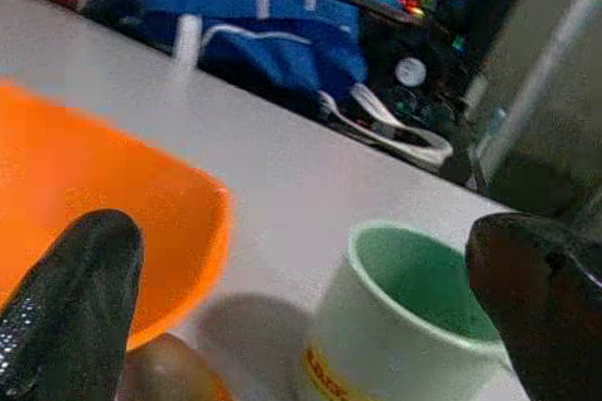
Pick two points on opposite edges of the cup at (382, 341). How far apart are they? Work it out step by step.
Physical span ≈ 7.4 cm
Endpoints: (315, 314), (483, 382)
Span in the image = √((483 - 315)² + (382 - 314)²) = 181 px
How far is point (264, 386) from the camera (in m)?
0.234
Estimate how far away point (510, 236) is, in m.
0.087
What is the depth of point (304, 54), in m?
0.675
